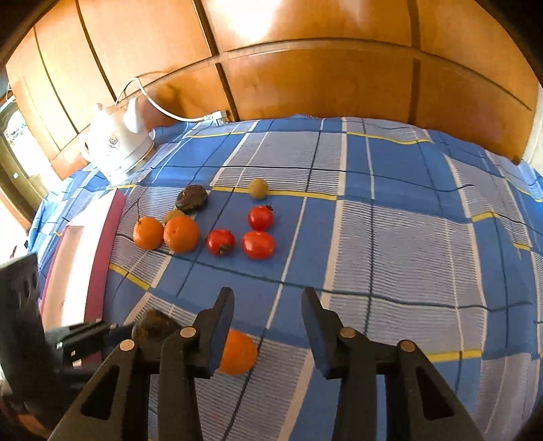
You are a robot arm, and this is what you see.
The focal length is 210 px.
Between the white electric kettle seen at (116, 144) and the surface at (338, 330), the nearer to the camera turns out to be the surface at (338, 330).
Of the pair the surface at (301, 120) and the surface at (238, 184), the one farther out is the surface at (301, 120).
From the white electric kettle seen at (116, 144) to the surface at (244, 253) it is 0.37 m.
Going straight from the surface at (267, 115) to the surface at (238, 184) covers 0.24 m.
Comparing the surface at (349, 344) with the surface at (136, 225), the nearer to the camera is the surface at (349, 344).
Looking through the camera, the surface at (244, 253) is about 0.20 m away.
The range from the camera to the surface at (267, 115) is 0.40 m.
